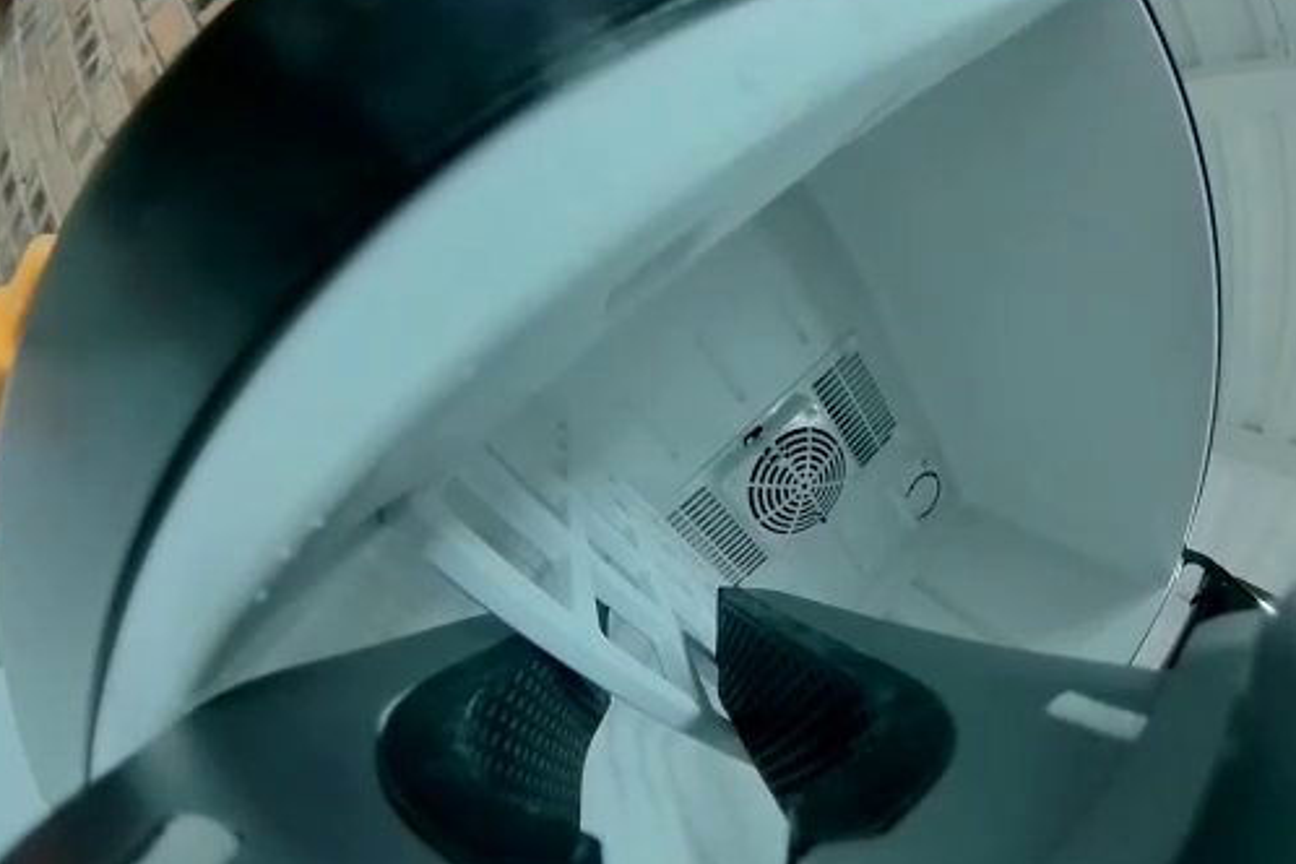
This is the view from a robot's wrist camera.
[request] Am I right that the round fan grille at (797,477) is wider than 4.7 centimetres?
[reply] yes
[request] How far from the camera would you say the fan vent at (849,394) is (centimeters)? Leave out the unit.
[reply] 26.8
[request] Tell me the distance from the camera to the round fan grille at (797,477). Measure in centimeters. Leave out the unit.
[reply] 26.7
